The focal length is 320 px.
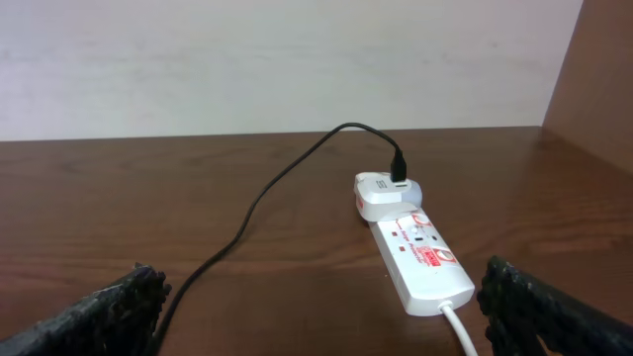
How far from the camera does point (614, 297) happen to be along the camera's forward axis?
30.1 centimetres

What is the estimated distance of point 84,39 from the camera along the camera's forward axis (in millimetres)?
508

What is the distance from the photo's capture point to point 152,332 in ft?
0.30

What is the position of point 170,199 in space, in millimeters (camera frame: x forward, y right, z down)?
(438, -196, 31)

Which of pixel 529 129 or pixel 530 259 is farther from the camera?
pixel 529 129

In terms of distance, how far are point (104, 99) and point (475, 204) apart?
2.046 feet

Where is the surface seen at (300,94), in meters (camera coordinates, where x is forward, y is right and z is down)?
(0.595, -0.025, -0.152)

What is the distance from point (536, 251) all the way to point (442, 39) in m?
0.40

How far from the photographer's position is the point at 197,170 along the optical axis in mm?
506

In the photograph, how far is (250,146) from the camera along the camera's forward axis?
0.58 meters

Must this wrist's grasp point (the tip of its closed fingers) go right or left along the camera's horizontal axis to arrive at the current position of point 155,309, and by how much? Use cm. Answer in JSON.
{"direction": "left", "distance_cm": 4.6}

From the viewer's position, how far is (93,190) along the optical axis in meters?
0.45

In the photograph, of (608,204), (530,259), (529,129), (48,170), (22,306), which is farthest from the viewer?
(529,129)

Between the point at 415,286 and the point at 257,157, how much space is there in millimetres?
346

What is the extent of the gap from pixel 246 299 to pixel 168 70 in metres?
0.43

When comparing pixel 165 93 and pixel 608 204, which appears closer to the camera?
pixel 608 204

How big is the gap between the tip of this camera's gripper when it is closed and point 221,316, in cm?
22.2

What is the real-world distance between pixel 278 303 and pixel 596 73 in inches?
25.61

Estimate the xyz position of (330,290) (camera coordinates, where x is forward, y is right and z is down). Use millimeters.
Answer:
(307, 16, 109)

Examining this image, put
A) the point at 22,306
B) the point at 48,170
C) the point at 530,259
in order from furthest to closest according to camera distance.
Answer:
the point at 48,170, the point at 530,259, the point at 22,306

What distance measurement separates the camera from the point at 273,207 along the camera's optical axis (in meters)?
0.42

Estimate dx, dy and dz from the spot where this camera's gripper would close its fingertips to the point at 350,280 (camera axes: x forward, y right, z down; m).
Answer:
(0.223, 0.037, 0.068)

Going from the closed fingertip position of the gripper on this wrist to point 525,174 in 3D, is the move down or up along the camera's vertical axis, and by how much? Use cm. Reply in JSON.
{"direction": "up", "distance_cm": 3.8}

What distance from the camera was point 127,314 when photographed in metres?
0.08

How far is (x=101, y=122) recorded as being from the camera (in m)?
0.58

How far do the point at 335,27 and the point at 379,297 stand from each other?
0.44 m

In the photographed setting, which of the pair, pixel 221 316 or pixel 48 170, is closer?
pixel 221 316
